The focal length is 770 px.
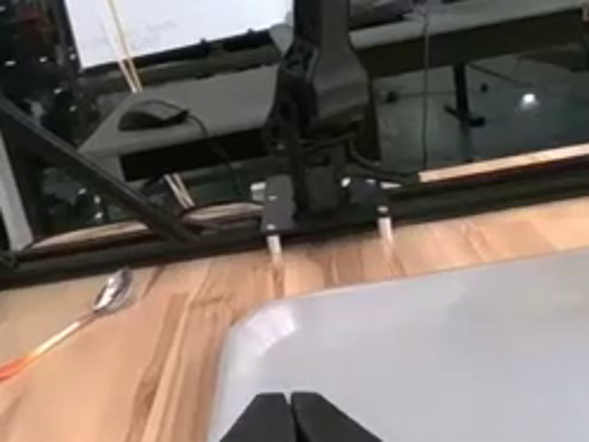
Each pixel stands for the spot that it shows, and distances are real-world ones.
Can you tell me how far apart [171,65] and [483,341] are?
3043 millimetres

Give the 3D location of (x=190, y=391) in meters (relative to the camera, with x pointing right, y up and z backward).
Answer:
(-0.070, -0.114, -0.502)

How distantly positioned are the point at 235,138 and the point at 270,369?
0.646m

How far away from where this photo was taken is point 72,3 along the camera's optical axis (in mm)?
3279

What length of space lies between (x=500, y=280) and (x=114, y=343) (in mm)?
299

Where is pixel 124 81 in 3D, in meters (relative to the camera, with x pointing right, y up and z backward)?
(-0.751, 0.606, -3.366)

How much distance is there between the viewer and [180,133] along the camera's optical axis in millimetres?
1128

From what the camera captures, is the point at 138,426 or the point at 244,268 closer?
the point at 138,426

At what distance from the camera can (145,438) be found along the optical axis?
0.453m

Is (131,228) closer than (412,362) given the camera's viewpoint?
No

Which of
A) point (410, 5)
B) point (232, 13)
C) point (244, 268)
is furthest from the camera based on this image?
point (232, 13)

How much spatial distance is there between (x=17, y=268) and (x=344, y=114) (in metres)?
0.370

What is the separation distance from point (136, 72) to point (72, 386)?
9.800 ft

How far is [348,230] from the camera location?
76.0 centimetres

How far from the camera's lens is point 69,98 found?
138.57 inches

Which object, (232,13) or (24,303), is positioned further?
(232,13)

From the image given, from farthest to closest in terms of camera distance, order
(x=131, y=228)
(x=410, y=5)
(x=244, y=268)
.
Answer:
(x=410, y=5) → (x=131, y=228) → (x=244, y=268)

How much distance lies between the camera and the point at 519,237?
2.253 feet

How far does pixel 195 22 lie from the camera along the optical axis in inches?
131.31

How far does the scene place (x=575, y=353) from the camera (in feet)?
1.558

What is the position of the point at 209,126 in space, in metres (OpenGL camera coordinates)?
(-0.126, 0.135, -1.121)

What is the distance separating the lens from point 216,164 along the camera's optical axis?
112.5cm

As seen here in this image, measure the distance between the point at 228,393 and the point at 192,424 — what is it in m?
0.035
